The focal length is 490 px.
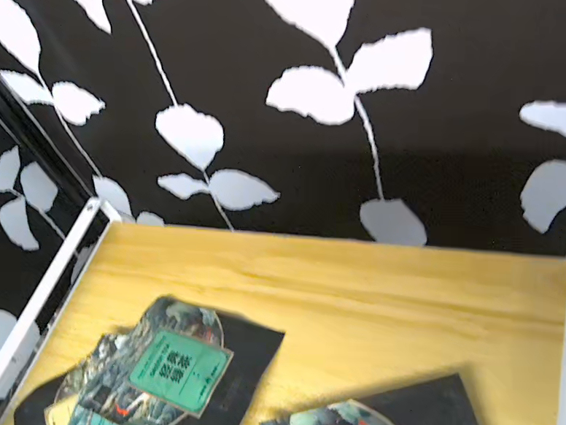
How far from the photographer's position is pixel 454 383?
0.22 metres

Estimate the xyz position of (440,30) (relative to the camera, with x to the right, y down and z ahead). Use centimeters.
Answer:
(11.9, -13.1, 43.8)

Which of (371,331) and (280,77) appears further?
(280,77)

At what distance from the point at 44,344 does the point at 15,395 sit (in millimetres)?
35

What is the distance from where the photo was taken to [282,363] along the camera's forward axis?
24.9cm

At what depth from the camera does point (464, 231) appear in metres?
0.60

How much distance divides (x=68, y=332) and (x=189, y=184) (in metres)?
0.43

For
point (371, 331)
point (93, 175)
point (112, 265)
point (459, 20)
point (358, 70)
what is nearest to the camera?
point (371, 331)

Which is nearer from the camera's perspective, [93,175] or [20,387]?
[20,387]

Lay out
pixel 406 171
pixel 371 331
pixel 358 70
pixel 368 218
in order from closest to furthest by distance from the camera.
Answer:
1. pixel 371 331
2. pixel 358 70
3. pixel 406 171
4. pixel 368 218

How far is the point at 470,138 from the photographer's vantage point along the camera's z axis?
50.5cm

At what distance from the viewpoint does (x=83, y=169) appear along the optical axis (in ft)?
2.60

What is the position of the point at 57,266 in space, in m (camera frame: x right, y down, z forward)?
(-0.152, 0.034, 0.308)

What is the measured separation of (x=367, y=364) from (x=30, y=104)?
0.67m

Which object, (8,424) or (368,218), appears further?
(368,218)

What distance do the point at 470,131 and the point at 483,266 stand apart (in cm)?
27.0

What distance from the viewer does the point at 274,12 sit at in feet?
1.55

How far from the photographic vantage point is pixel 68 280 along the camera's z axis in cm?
32.0

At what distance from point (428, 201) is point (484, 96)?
14.0 centimetres

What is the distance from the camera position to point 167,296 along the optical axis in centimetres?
29.6

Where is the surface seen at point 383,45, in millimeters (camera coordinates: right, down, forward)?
(80, -130, 463)

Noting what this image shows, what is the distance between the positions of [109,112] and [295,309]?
498 mm

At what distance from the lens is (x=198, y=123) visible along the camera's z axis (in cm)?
61.8
